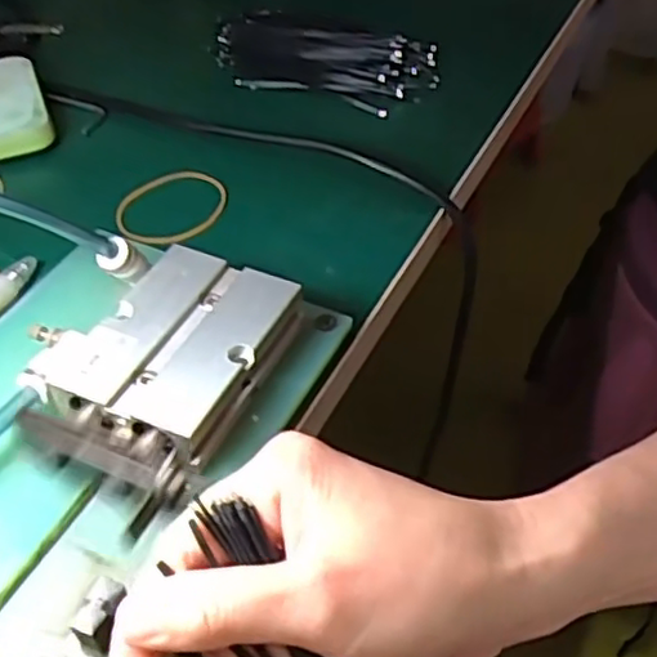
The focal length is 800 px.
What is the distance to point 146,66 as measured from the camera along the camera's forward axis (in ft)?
1.54

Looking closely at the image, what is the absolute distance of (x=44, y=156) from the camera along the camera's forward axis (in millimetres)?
403

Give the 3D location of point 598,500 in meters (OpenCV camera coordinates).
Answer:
(0.078, 0.049, 0.225)

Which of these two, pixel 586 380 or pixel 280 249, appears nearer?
pixel 280 249

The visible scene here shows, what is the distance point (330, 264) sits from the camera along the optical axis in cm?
34.5

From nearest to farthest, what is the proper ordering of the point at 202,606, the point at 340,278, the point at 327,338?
the point at 202,606 < the point at 327,338 < the point at 340,278

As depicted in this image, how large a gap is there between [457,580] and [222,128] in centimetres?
27.0

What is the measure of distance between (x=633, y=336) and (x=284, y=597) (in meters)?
0.60

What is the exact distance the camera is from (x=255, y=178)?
380 mm

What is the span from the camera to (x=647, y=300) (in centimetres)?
69.4

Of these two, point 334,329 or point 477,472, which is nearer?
point 334,329

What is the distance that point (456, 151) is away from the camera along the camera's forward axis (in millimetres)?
398

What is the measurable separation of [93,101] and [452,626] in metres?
0.34

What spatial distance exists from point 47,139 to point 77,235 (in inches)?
5.40

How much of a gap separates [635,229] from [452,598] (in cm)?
57.6

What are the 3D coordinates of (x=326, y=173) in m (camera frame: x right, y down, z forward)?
(0.000, -0.071, 0.373)

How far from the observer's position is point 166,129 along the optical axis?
1.344 feet

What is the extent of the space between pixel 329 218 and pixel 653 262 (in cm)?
42.8

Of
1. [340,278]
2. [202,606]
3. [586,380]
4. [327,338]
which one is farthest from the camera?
[586,380]

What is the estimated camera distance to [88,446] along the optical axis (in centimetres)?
24.5

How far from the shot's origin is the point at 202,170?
38.6cm

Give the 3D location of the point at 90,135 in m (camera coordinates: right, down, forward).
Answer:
(-0.117, -0.095, 0.412)

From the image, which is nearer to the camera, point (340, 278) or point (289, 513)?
point (289, 513)
